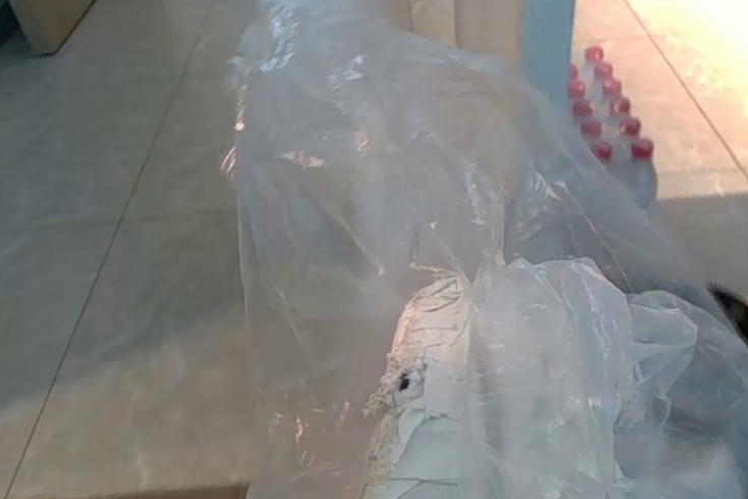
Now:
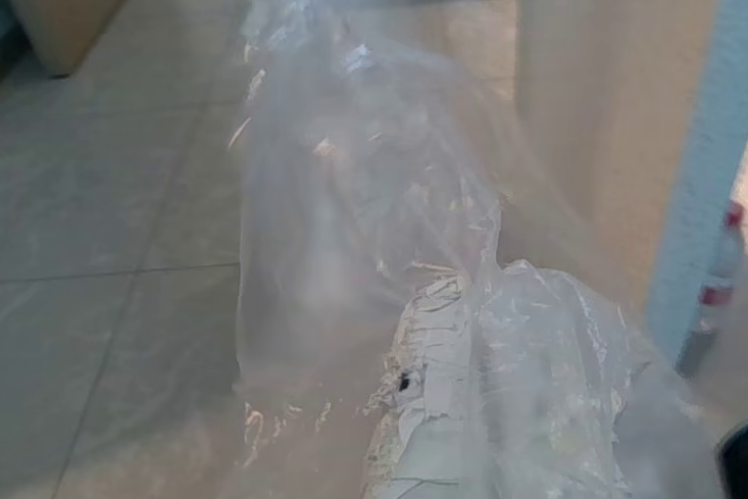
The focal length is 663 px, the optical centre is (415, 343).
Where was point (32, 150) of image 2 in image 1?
[20, 119]
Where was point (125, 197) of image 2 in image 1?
[107, 159]
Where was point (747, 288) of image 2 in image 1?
[666, 225]
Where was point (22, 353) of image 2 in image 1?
[14, 291]
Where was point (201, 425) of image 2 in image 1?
[176, 346]
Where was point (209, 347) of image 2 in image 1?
[184, 283]
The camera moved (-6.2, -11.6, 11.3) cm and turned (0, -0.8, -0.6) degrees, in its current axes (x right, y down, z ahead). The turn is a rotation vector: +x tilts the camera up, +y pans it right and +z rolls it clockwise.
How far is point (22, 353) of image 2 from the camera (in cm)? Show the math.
Same point in image 1: (14, 291)
Lens distortion: small
Without the rotation = (14, 291) rotated by (0, 0.8, 0.6) degrees = (27, 287)
Shift in y = 287 - 353 = -66 px
Pixels from centre = 287 - 343 = -56 px
Depth = (focal length * move down - pixels from centre * move ahead) / shift = (663 * (-11.6) - (-56) * 11.3) / (-66) = (-7690.8 - (-632.8)) / (-66) = -7058 / (-66) = 106.9 cm
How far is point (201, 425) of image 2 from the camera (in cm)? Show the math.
Same point in image 1: (176, 346)
Lens distortion: small
Without the rotation = (176, 346) rotated by (0, 0.8, 0.6) degrees = (186, 344)
Shift in y = 344 - 425 = -81 px
Pixels from centre = 344 - 343 = 1 px
Depth = (focal length * move down - pixels from centre * move ahead) / shift = (663 * (-11.6) - 1 * 11.3) / (-81) = (-7690.8 - 11.3) / (-81) = -7702.1 / (-81) = 95.1 cm
